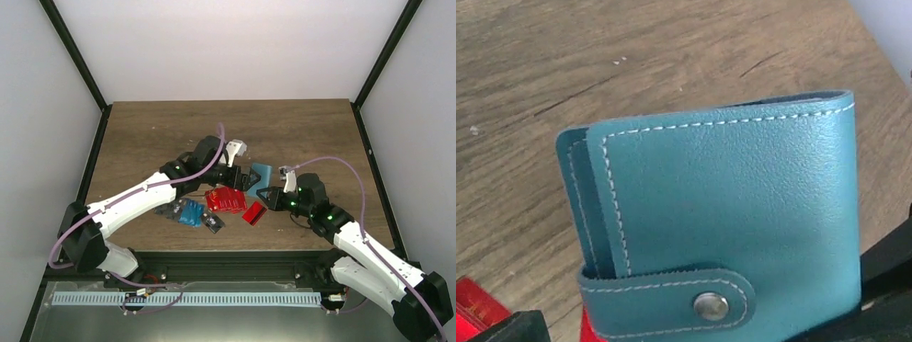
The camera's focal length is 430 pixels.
Query: How do I reposition the tool tip sideways and up or down so it's aimed at the flat teal-blue leather card holder seen at (728, 219), in cm?
Result: left 0.2 centimetres / up 1.3 centimetres
